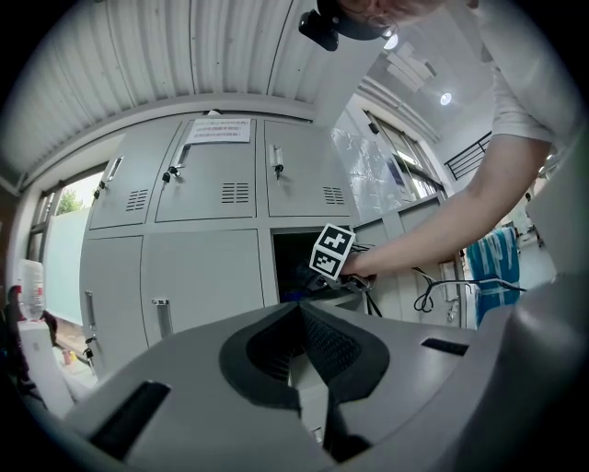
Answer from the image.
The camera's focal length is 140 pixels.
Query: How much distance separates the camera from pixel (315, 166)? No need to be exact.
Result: approx. 0.44 m
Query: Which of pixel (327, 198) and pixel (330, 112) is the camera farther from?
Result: pixel (330, 112)
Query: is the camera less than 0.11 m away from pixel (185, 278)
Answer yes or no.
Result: no
